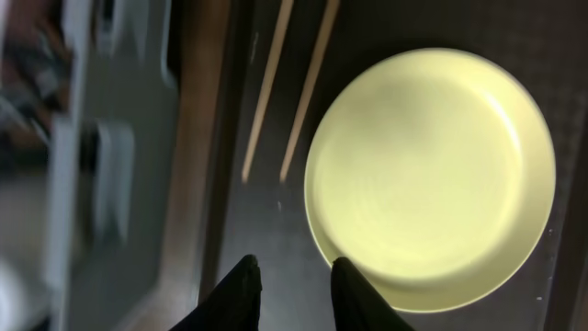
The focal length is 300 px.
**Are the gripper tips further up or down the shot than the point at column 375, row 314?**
up

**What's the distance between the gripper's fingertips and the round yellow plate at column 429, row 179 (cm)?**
16.8

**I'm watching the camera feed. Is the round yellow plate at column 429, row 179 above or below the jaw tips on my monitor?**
above

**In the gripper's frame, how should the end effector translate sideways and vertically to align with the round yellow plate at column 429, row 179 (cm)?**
10.2 right, 3.7 down

